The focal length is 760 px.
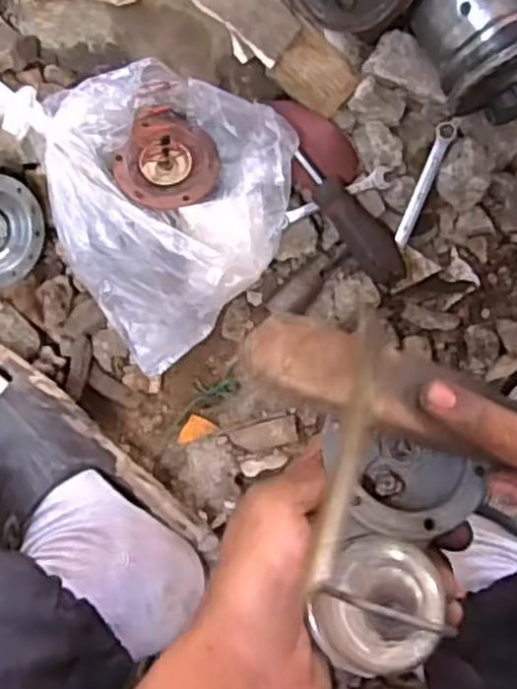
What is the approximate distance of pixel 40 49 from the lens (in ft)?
1.832

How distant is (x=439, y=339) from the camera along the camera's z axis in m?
0.622

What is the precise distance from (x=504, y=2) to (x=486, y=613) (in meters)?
0.387

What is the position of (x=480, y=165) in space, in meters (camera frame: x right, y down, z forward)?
(0.173, -0.141, 0.574)

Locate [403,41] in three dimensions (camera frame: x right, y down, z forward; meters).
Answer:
(0.112, -0.234, 0.555)

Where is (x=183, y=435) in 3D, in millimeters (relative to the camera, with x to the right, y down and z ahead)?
(-58, 68, 605)

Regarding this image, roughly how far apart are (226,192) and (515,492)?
0.997ft

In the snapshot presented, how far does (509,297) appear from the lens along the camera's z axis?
0.626 metres

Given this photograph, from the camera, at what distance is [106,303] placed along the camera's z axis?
571 mm

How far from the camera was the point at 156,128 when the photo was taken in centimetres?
55.5

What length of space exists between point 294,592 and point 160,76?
1.202 feet

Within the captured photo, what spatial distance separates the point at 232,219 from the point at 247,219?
0.012 m

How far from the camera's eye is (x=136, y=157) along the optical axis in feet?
1.802

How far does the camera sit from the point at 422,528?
0.352 m

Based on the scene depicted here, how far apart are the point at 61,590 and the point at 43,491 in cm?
6.5

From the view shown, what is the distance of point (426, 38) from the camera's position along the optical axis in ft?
1.663

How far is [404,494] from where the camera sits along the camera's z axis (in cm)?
36.9

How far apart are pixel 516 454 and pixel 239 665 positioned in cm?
14.4
